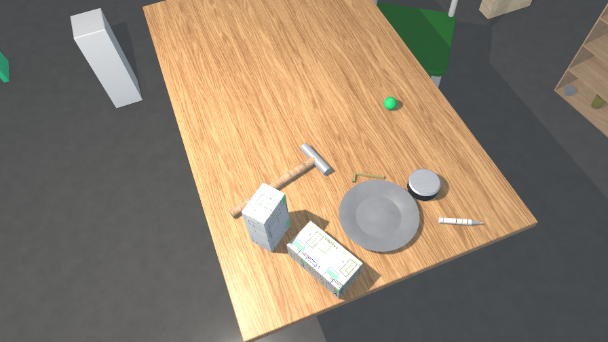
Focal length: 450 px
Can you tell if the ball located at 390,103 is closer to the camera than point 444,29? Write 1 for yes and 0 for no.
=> 1
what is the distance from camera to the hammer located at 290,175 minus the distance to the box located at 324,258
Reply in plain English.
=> About 0.18 m.
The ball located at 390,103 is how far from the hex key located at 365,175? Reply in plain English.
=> It comes to 0.25 m.
